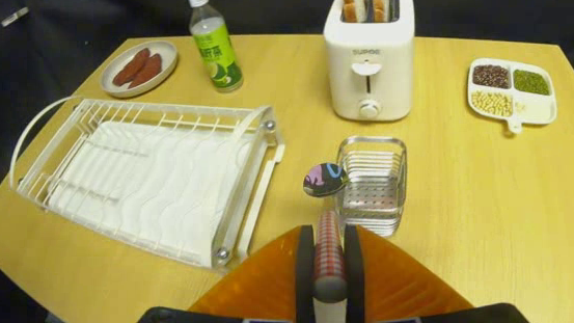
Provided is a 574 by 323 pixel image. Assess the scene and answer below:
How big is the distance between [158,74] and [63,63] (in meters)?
0.57

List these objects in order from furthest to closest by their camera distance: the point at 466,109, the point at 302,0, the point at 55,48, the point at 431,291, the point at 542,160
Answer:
1. the point at 55,48
2. the point at 302,0
3. the point at 466,109
4. the point at 542,160
5. the point at 431,291

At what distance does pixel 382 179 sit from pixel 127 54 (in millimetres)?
671

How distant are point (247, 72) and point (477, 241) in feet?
1.69

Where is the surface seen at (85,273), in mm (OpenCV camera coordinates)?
(-297, 205, 410)

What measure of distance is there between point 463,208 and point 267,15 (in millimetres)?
640

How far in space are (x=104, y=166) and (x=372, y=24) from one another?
1.617ft

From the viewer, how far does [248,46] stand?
2.260 ft

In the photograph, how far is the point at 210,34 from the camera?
19.44 inches

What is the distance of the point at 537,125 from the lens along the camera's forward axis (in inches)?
15.94

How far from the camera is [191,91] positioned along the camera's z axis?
2.038 ft

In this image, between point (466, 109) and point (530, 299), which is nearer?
point (530, 299)

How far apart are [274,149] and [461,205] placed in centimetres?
26.8

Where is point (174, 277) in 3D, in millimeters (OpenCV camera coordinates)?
(-143, 173, 393)

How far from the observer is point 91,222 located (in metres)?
0.45

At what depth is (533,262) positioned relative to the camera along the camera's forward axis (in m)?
0.30

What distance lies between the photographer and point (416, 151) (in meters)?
0.44

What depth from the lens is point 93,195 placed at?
19.20 inches

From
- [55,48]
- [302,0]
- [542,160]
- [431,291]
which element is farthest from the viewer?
[55,48]

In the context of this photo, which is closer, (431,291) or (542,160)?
(431,291)

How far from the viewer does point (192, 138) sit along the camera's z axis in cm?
52.4

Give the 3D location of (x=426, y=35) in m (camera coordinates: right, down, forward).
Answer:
(0.327, -0.333, 0.701)
